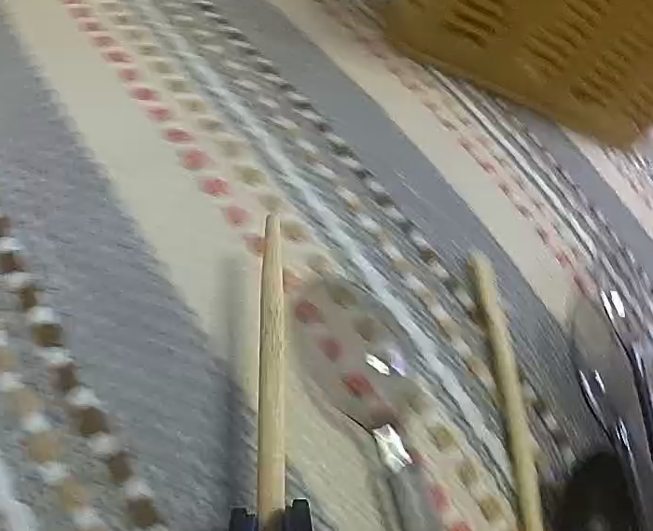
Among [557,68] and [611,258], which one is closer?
[611,258]

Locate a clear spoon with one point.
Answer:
(356,362)

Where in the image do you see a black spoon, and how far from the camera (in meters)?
(600, 511), 0.156 meters

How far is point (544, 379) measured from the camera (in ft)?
0.641

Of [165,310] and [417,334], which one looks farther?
[417,334]

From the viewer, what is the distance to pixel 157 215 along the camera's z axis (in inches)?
6.81

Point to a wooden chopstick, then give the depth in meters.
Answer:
[270,362], 0.150 meters

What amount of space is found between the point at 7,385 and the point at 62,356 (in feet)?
0.054

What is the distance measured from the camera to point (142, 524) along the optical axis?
119mm

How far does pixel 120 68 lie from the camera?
0.209 metres

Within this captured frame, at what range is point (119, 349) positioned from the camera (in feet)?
0.469

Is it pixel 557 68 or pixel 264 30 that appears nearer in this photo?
pixel 264 30

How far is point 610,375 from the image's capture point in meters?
0.213

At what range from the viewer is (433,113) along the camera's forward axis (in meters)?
0.266

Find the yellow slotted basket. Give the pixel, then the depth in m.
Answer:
(572,8), 0.261 m

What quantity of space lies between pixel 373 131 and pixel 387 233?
5.7 centimetres

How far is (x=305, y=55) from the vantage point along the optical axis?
256 millimetres

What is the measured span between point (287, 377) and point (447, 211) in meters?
0.106

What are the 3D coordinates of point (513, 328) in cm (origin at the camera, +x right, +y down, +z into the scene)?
(6.9, 2.1, 20.3)

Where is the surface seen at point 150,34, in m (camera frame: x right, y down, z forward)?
(-0.072, -0.103, 0.228)

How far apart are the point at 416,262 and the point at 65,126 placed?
131 mm
